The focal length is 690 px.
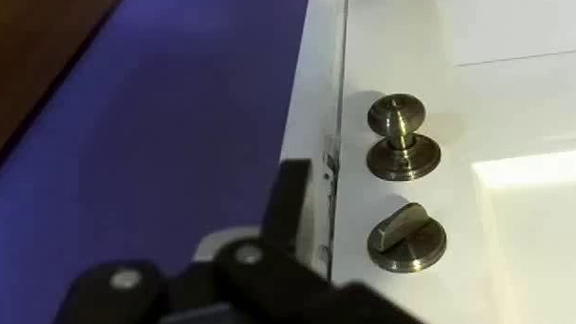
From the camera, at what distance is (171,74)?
34.71 inches

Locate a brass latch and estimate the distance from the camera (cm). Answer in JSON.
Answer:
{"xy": [406, 243], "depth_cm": 54.4}

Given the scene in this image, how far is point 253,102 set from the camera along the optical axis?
2.568 feet

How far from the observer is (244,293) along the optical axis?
109 millimetres

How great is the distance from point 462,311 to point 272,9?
625 mm

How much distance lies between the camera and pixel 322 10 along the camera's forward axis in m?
0.94

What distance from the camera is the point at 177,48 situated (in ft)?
3.10

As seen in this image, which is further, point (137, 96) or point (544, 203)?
point (137, 96)

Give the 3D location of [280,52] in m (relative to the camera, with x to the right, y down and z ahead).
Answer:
(-0.009, -0.140, 0.877)

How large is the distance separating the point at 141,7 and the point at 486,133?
65.1cm

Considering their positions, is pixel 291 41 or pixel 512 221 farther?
pixel 291 41

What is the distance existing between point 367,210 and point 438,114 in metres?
0.16

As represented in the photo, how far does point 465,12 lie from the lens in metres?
0.89

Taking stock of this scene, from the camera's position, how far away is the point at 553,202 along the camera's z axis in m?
0.58

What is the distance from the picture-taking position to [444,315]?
1.627 ft

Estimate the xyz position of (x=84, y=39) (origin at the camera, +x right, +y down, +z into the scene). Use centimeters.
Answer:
(-27.5, -16.9, 96.8)

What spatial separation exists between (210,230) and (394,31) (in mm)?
401

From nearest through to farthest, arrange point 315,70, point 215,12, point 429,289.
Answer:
point 429,289, point 315,70, point 215,12
